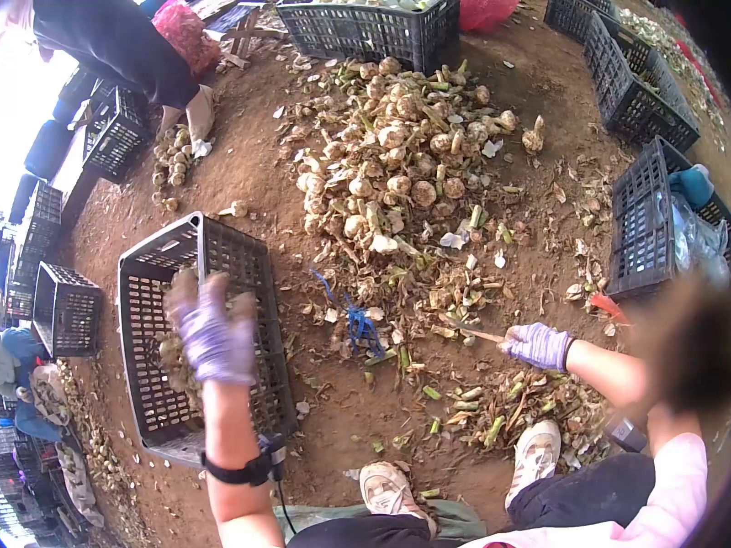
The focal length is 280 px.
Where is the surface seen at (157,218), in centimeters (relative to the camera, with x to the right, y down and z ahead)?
(-69.7, -19.4, 74.3)

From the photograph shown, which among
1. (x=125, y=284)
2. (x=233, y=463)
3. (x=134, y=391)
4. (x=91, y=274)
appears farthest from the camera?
(x=91, y=274)

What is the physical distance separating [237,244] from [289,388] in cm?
32.4

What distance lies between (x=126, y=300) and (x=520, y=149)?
3.159 feet

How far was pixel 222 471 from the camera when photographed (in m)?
0.232

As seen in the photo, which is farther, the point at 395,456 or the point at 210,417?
the point at 395,456

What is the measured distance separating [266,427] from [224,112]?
937mm

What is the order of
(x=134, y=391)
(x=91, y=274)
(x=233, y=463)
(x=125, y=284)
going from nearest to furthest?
1. (x=233, y=463)
2. (x=134, y=391)
3. (x=125, y=284)
4. (x=91, y=274)

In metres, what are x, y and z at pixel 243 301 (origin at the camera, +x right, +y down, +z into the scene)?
(-0.151, 0.034, 0.326)

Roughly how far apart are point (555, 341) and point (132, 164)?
147.9 centimetres

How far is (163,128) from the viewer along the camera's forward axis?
30.41 inches

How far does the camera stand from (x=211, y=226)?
426mm

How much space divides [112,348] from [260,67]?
1.190 metres

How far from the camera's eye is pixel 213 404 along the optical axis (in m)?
0.251

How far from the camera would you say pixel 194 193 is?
2.346 feet

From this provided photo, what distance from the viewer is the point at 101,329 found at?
0.734m

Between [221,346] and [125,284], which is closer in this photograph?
[221,346]

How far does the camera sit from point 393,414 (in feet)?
1.655

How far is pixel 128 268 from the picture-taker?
46.0 centimetres

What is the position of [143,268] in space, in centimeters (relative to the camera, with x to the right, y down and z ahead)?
(-51.3, -1.7, 50.1)

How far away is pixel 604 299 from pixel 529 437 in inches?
12.40

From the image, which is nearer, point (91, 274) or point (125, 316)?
point (125, 316)

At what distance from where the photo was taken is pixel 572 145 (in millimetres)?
527
